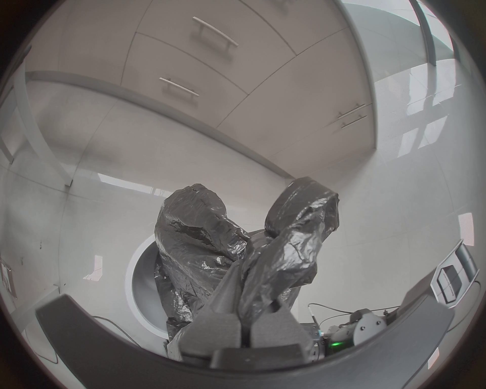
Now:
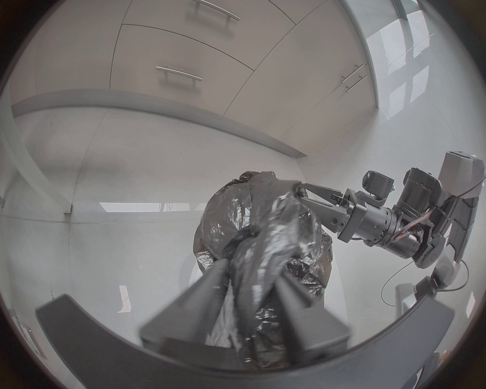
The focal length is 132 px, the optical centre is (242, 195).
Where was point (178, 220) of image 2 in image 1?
[151, 213]
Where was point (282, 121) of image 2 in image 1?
[272, 143]
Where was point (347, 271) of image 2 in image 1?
[305, 296]
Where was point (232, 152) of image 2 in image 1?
[218, 162]
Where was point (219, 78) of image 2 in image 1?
[215, 96]
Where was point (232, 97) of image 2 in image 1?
[225, 115]
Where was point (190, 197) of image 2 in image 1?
[166, 196]
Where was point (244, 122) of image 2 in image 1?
[235, 137]
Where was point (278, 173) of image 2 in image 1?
[259, 189]
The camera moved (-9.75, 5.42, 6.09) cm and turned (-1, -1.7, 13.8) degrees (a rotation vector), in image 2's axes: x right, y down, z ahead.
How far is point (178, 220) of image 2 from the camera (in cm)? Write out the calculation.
In image 1: (151, 213)
Lens distortion: too large to triangulate
Depth ~ 34.3 cm
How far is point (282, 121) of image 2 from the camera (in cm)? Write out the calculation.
In image 1: (272, 143)
Lens distortion: too large to triangulate
Depth ~ 60.6 cm
